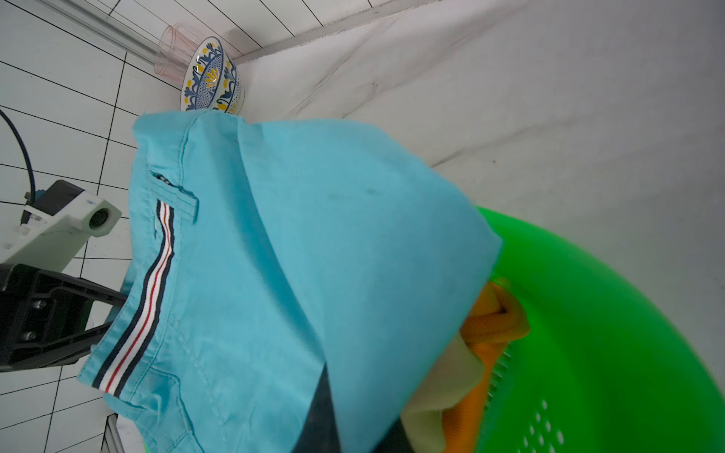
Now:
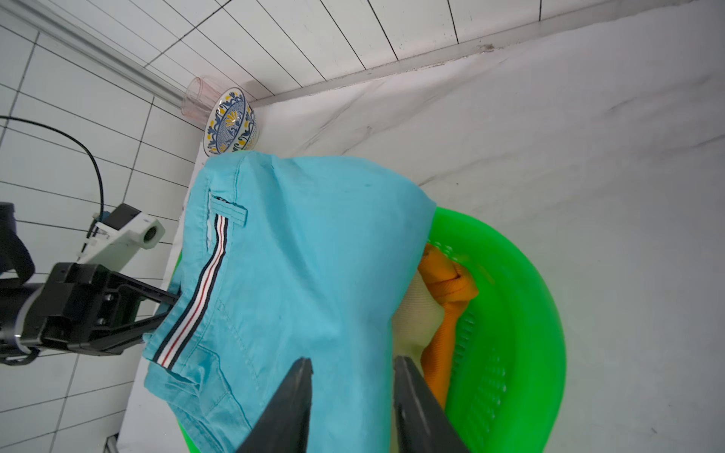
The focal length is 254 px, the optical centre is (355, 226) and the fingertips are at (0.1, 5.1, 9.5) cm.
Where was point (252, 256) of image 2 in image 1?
[209, 265]
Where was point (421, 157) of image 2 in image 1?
[442, 124]
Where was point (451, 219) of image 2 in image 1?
[502, 228]
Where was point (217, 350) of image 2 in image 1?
[177, 373]
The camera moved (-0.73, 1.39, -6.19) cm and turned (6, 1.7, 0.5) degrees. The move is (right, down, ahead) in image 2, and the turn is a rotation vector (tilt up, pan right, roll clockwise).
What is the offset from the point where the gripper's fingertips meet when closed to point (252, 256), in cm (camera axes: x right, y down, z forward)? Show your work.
In image 1: (209, 265)
Lens distortion: small
Without the rotation = (209, 265) rotated by (-6, -1.7, -0.5) degrees = (196, 295)
Shift in x = 196 - 252 = -56 px
Pixels from centre = 196 - 355 = -159 px
Depth = (focal length * move right - pixels from centre * move ahead) / shift = (254 * (-0.73) - (-159) * (-6.19)) / (-56) = (-185.42 - 984.21) / (-56) = -1169.63 / (-56) = 20.9 cm
Right of the camera ~ -8.5 cm
Down from the camera ~ 2.3 cm
Offset = (right, down, depth) - fingertips = (-8.5, 2.3, 20.9) - (0.1, 5.1, 9.5) = (-8.6, -2.8, 11.4) cm
Between the fingers? no
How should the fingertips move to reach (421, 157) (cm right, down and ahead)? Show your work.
In image 1: (442, 124)
Lens distortion: small
Without the rotation = (442, 124) rotated by (-6, -1.7, -0.5) degrees = (430, 154)
Shift in x = 430 - 421 = 9 px, too small to triangulate
Depth by eye ~ 27.6 cm
Right of the camera ~ 7.1 cm
Down from the camera ~ -7.0 cm
Offset = (right, down, depth) - fingertips = (7.1, -7.0, 27.6) - (0.1, 5.1, 9.5) = (7.0, -12.1, 18.1) cm
Between the fingers? no
